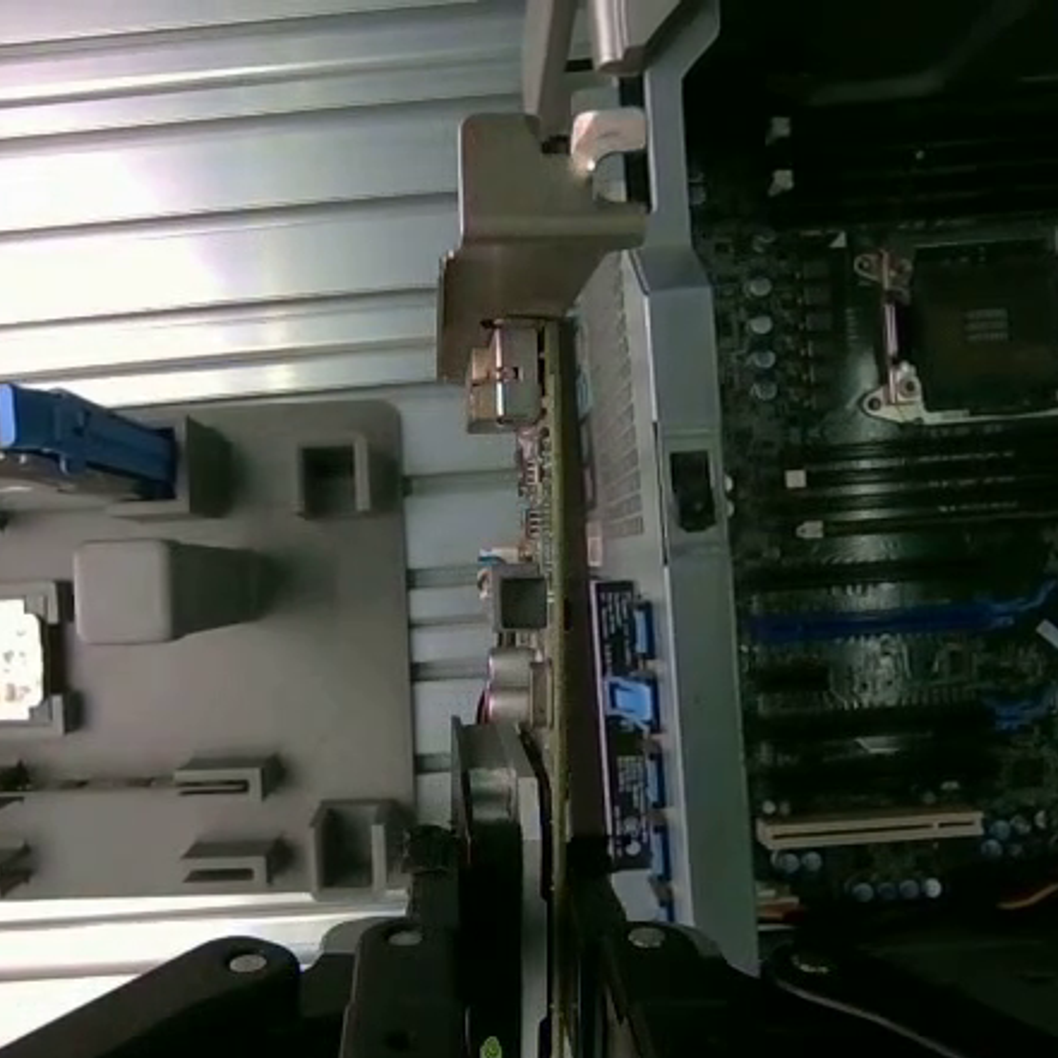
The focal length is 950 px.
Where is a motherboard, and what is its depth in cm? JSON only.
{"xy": [972, 289], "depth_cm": 37.5}
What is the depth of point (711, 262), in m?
0.379
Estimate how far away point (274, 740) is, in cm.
40.4
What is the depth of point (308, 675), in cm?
40.3
